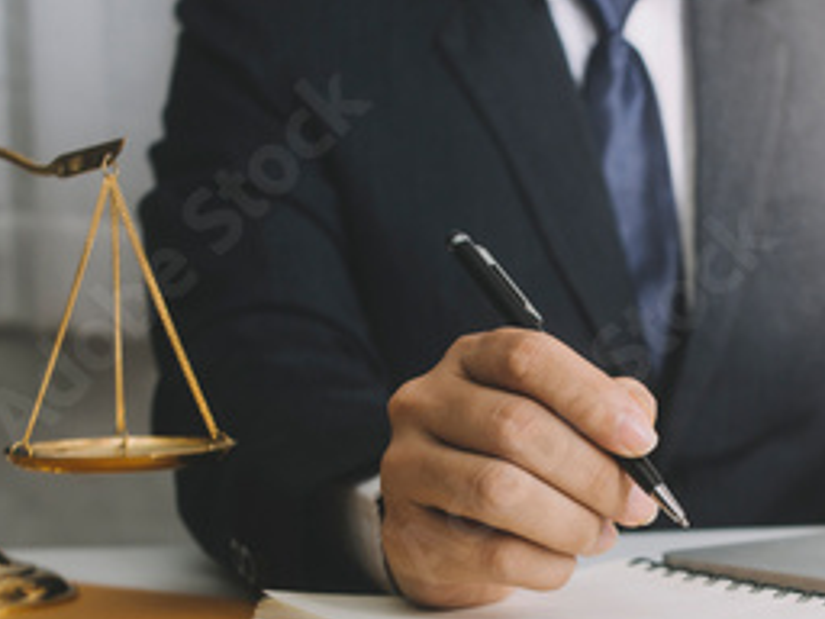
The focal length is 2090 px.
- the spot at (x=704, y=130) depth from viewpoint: 125 cm
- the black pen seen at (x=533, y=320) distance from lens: 76 cm
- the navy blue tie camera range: 124 cm
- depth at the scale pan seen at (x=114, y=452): 78 cm
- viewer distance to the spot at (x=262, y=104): 117 cm
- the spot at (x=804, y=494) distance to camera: 127 cm
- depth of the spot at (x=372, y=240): 118 cm
